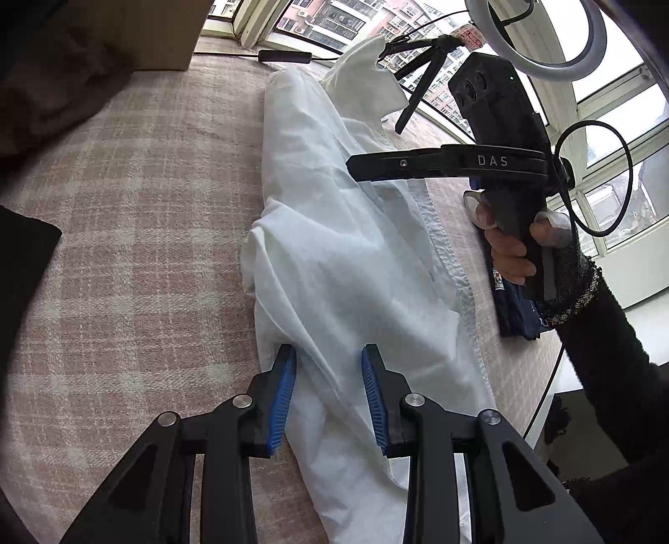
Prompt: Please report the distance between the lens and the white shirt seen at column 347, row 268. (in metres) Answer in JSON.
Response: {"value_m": 0.135}

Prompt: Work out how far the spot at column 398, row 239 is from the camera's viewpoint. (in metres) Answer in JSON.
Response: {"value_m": 0.195}

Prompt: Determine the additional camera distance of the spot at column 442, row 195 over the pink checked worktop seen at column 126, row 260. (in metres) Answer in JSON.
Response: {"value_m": 0.231}

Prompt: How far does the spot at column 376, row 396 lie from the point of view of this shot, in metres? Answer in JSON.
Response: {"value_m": 0.088}

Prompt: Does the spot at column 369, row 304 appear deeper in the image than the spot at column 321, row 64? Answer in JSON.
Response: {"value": false}

